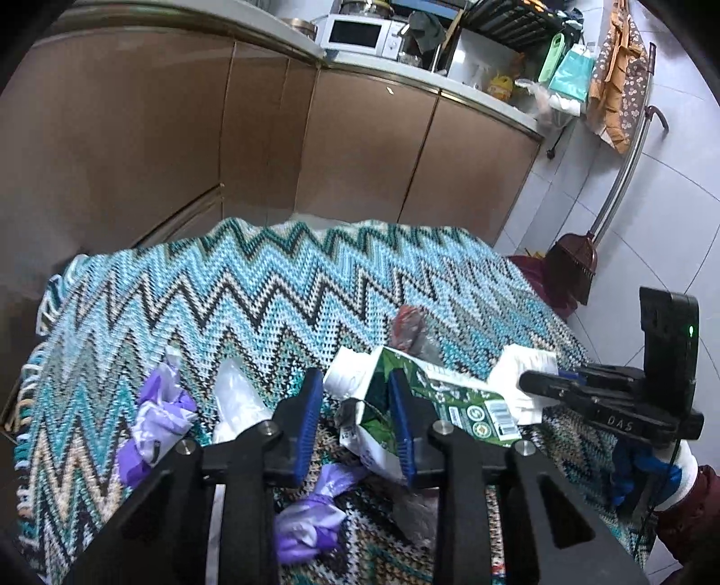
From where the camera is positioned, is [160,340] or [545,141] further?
[545,141]

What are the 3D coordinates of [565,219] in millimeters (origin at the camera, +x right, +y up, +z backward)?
(800, 321, -801)

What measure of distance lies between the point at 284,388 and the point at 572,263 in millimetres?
829

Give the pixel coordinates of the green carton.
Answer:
(432, 396)

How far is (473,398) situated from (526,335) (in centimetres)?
17.1

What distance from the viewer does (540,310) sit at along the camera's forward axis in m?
0.303

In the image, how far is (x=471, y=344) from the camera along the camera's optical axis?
240 millimetres

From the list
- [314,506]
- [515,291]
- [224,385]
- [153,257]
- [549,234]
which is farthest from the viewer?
[549,234]

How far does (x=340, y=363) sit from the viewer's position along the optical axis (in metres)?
0.139

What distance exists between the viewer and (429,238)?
372 millimetres

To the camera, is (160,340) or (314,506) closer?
(314,506)

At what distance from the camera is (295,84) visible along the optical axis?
63.3 cm

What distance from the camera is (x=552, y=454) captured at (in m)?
0.163

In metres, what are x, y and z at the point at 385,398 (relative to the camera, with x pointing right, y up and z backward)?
(0.013, -0.044, -0.122)

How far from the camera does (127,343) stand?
15.1 cm

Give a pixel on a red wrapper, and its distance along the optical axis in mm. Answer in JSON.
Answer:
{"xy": [407, 321], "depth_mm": 185}

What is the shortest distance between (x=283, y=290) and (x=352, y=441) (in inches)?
5.95

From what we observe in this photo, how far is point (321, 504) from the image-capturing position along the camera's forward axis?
0.331ft

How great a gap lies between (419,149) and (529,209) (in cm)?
49.2
